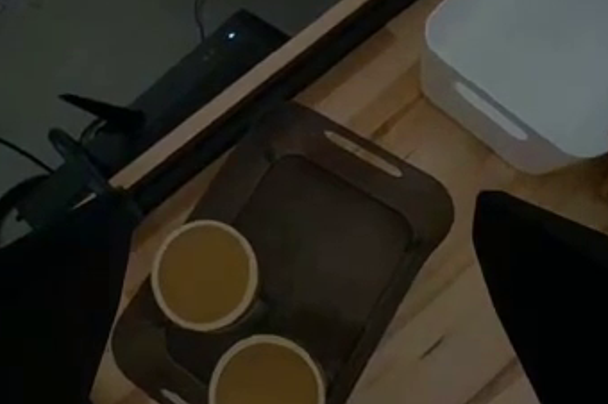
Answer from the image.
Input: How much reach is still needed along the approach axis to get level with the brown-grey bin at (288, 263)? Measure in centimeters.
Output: 26.3
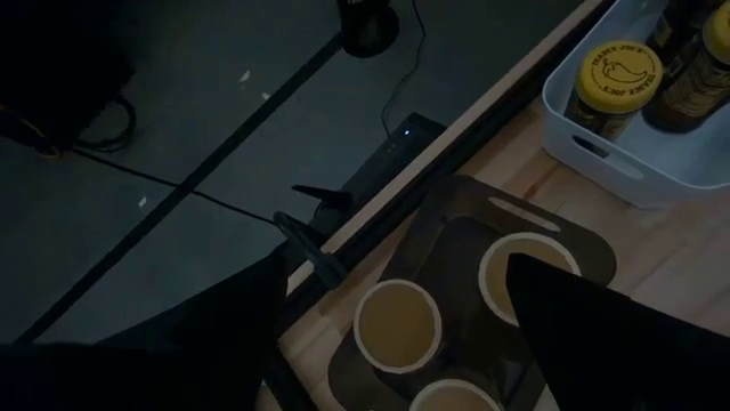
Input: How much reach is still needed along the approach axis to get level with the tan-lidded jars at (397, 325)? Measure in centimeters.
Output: 10.2
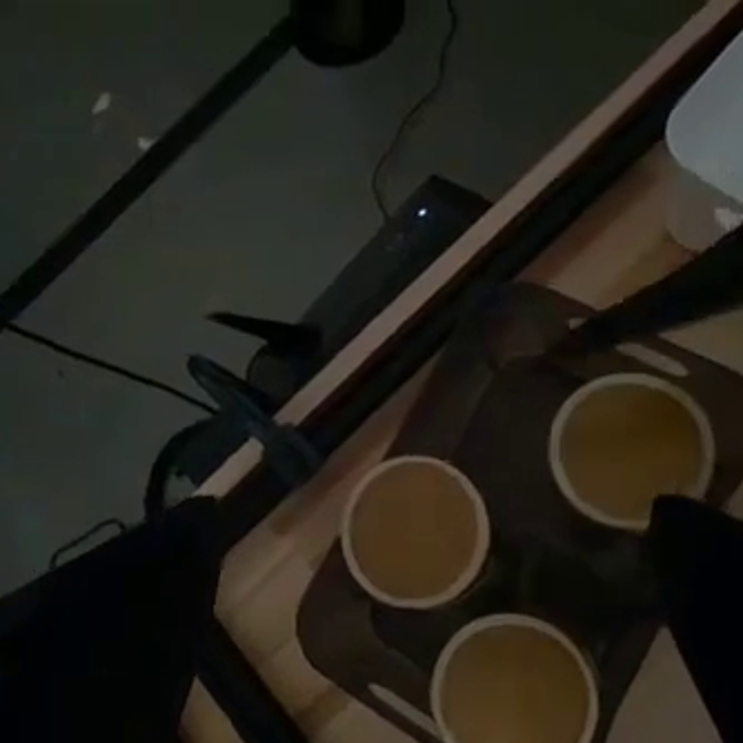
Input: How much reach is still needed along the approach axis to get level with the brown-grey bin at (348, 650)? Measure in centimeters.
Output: 18.6
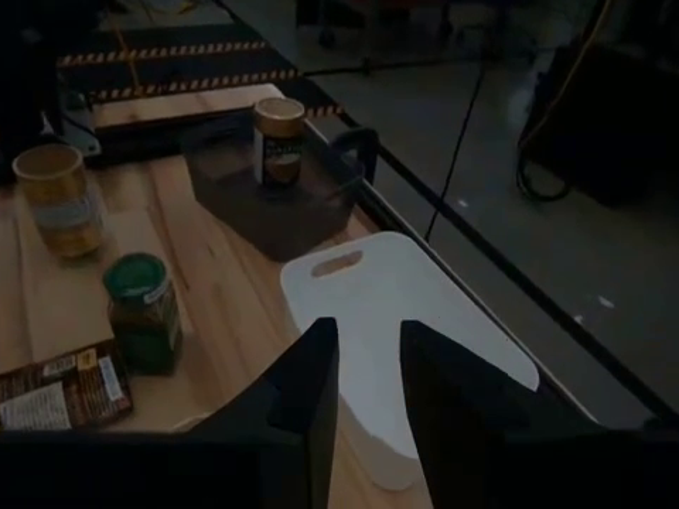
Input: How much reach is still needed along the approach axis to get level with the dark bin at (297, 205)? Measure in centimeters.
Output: 35.7
